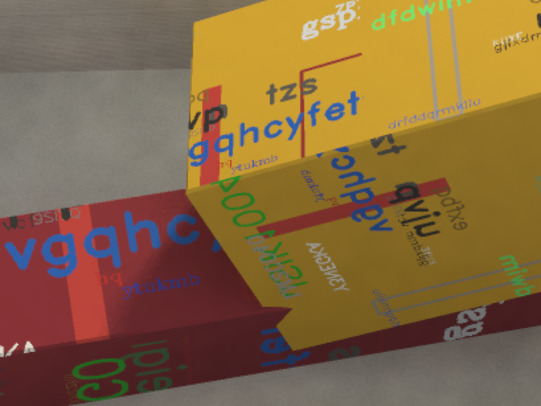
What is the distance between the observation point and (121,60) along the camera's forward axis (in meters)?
0.560

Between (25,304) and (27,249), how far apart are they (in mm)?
19

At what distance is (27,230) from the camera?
0.484 metres

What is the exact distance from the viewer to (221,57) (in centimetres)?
46.0

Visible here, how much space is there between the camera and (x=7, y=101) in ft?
1.828

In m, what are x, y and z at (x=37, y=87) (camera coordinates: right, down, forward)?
(-0.078, -0.039, 0.560)

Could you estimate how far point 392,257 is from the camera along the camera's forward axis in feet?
1.485

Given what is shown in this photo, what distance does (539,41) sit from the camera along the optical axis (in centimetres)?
41.6

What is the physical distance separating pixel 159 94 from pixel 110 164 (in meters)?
0.033

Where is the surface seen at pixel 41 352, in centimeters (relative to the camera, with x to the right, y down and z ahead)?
(-6.4, 4.2, 46.4)

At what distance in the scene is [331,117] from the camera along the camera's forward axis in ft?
1.405

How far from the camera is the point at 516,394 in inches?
19.46
